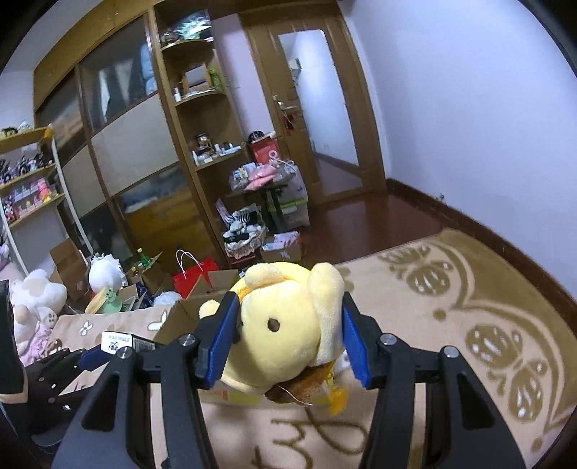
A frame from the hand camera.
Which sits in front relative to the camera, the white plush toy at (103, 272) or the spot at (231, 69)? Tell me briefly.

Looks like the white plush toy at (103, 272).

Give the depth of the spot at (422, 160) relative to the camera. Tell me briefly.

About 1.34 meters.

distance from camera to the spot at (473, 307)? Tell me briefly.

Close to 0.25 meters.

